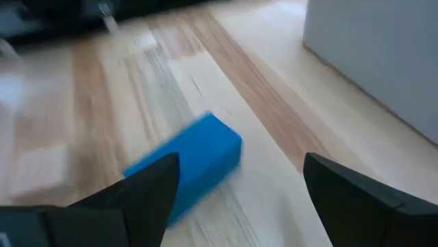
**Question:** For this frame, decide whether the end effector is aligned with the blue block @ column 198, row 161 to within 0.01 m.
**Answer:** No.

